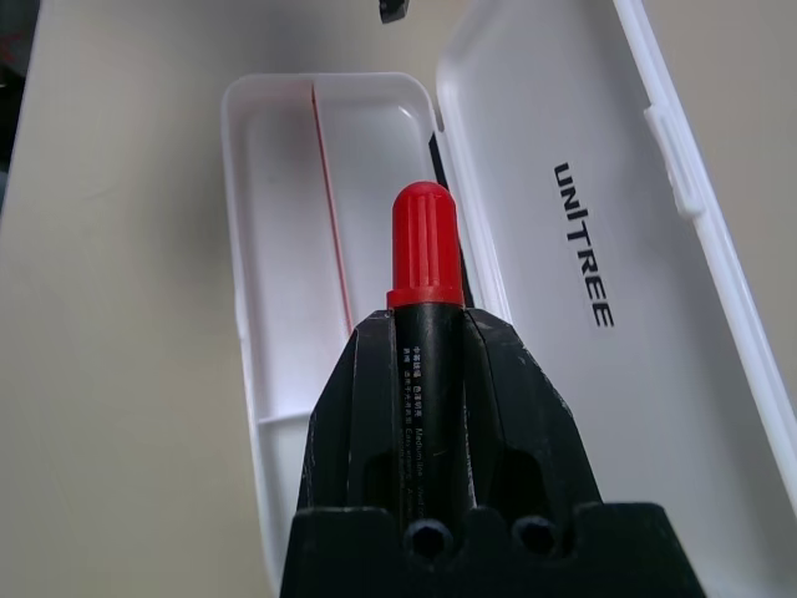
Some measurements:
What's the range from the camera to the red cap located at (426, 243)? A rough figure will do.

5 inches

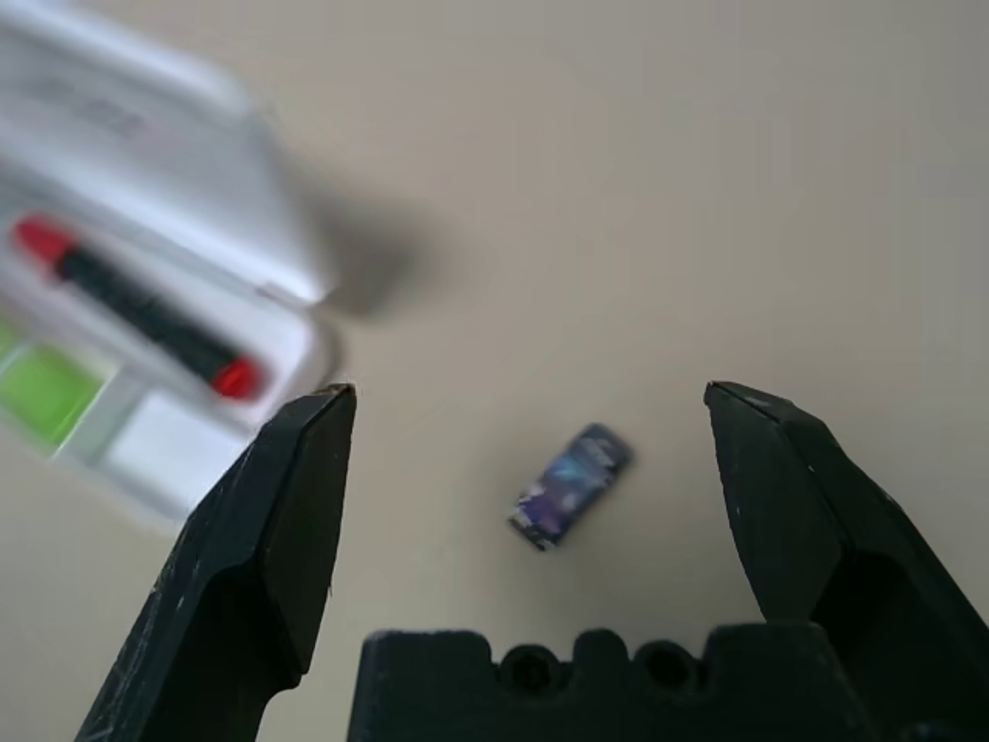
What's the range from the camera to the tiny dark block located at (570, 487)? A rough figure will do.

7 inches

